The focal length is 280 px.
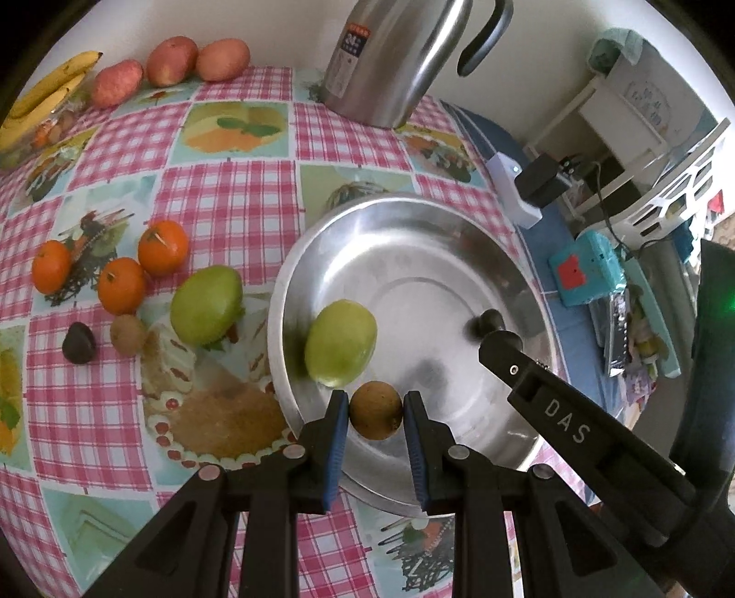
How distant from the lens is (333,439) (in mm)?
82

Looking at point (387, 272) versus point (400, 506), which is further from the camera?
point (387, 272)

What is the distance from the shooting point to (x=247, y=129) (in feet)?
0.69

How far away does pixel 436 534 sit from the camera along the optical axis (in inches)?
6.33

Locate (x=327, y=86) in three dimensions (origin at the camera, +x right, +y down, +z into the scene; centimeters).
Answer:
(-5.4, -28.4, 24.6)

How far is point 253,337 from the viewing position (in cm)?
16.6

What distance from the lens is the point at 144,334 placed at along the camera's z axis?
128 millimetres

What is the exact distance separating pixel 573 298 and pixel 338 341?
1.032ft

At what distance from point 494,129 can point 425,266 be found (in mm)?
450

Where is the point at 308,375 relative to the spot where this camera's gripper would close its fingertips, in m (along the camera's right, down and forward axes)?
(-0.037, -0.005, 0.029)

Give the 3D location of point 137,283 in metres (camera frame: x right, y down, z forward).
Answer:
(-0.142, -0.025, 0.125)

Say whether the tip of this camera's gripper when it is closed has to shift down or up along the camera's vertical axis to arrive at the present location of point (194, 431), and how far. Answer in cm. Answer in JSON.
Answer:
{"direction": "down", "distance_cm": 2.9}

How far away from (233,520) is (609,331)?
461 mm

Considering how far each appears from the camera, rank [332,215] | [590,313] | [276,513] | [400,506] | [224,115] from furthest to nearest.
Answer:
[590,313] > [224,115] > [332,215] > [400,506] > [276,513]

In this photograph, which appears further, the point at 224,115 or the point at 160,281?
the point at 224,115

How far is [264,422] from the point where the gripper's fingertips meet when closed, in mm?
72

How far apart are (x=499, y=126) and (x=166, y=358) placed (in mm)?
676

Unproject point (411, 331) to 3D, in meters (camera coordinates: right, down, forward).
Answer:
(0.029, 0.006, 0.209)

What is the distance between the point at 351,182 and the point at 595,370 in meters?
0.39

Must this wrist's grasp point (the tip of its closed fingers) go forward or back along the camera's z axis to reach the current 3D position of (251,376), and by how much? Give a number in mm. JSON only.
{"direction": "forward", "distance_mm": 27}

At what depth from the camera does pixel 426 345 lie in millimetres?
210

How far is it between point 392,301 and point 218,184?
17.3 centimetres

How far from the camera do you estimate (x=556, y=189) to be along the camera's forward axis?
10.31 inches

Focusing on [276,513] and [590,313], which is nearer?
[276,513]

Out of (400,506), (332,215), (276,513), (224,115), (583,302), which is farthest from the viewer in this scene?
(583,302)

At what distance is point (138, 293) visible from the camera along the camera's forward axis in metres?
0.13

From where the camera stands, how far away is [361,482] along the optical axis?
131mm
